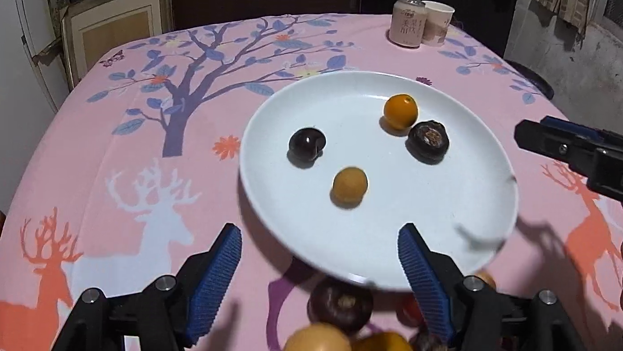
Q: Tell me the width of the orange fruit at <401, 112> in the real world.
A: approximately 1.4 inches
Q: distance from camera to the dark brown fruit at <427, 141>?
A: approximately 10.1 inches
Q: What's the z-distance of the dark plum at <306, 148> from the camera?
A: approximately 9.4 inches
